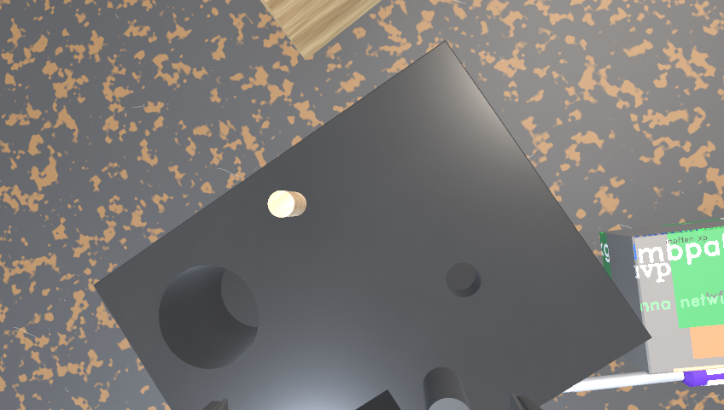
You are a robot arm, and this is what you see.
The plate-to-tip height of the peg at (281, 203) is 0.023 metres.
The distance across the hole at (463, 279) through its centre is 0.015 metres.
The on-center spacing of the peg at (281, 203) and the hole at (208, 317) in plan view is 0.065 metres.
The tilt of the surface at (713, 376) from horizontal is 8°.
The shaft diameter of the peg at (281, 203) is 0.011 metres.
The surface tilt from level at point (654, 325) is 0°.
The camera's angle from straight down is 5°.
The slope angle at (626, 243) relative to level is 90°.
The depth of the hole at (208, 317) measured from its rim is 0.073 metres.
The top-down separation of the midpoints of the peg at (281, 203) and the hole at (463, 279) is 0.082 metres.
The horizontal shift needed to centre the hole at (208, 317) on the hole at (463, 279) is 0.116 metres.
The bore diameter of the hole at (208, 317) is 0.047 metres.
